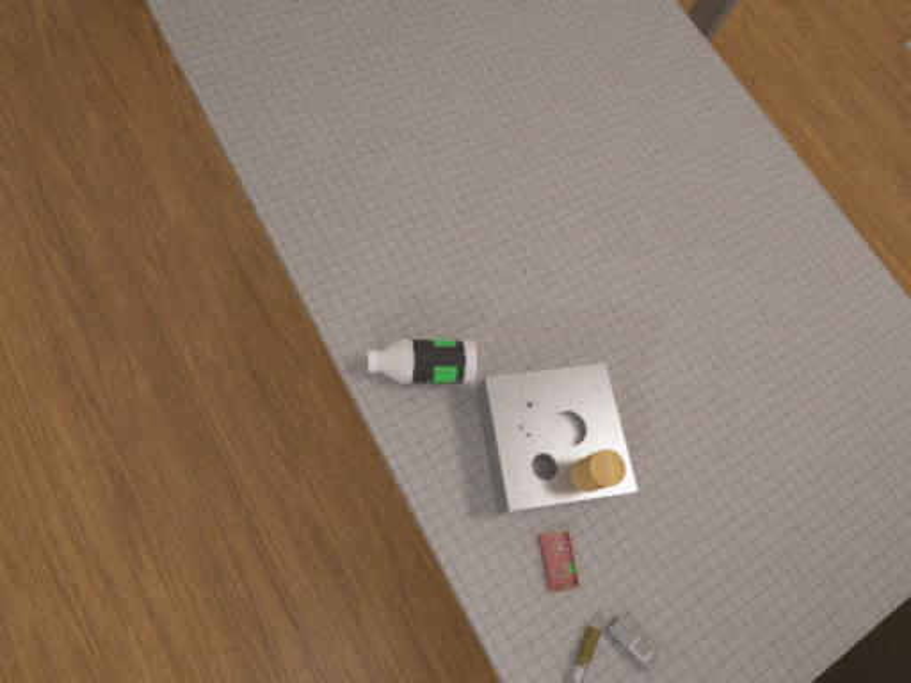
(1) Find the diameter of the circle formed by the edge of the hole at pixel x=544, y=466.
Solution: 3.4 cm
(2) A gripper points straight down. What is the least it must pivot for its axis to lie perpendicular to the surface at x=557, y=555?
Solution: 0 deg
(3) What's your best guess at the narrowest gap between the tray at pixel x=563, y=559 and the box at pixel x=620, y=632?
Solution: 6.0 cm
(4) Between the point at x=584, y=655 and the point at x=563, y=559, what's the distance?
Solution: 11.2 cm
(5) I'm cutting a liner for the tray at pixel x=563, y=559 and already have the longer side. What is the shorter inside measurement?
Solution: 3.7 cm
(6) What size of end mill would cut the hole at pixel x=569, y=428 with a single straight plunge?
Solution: 4.7 cm
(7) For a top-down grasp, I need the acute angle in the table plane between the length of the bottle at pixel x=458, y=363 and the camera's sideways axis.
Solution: 3 deg
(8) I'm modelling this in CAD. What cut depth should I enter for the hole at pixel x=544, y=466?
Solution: 3.4 cm
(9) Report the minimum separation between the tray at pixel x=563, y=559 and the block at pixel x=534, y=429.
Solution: 3.1 cm
